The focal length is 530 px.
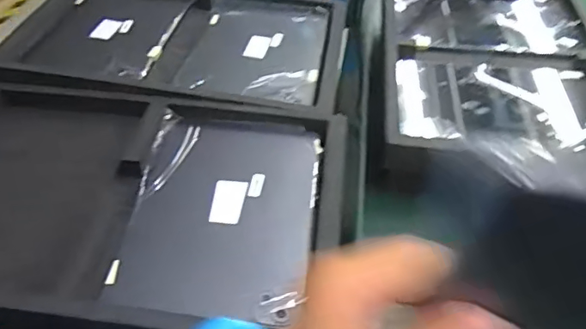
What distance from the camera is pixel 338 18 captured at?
2.499 feet

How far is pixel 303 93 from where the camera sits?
0.65 meters

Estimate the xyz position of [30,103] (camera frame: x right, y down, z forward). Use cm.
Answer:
(-30.2, -7.0, 58.8)

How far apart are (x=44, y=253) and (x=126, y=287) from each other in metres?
0.08

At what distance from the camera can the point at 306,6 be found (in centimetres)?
79.1

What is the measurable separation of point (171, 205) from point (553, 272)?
0.36 metres

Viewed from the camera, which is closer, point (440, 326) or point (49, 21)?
point (440, 326)

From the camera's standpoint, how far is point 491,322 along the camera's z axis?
0.751 ft

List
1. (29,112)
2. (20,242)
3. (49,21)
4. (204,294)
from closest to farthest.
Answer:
(204,294) < (20,242) < (29,112) < (49,21)

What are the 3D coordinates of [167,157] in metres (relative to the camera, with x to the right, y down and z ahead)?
(-0.135, -0.007, 0.553)

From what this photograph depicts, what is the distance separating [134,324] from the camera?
391 millimetres

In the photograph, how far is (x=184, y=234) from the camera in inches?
18.66

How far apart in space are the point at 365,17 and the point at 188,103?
427mm

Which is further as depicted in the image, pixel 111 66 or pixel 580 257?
pixel 111 66

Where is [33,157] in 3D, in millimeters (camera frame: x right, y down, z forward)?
(-275, -7, 543)

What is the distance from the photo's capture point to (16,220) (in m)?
0.48

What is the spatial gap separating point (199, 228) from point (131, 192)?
0.09 metres

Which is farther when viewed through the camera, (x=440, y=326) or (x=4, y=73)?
(x=4, y=73)

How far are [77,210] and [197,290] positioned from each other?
15.6cm

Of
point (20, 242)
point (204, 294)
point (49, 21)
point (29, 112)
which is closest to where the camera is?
point (204, 294)

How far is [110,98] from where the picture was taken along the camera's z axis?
23.39 inches

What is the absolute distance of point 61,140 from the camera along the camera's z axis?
563 mm

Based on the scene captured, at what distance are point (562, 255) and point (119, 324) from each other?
395mm
